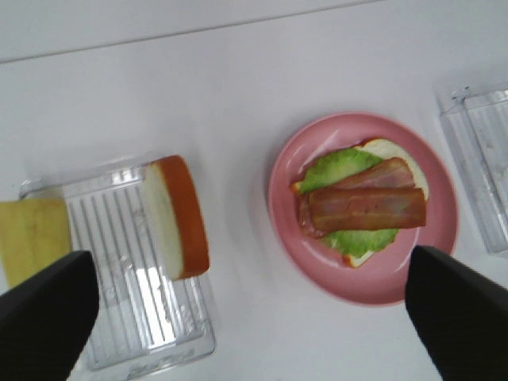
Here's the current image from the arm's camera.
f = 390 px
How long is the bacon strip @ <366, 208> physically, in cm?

About 13 cm, I think.

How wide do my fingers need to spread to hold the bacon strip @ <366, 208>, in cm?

About 4 cm.

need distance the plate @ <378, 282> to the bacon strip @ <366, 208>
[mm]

They're about 82 mm apart.

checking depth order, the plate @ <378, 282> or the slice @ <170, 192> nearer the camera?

The slice, by the look of it.

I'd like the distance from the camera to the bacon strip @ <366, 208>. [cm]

I'd estimate 41 cm.

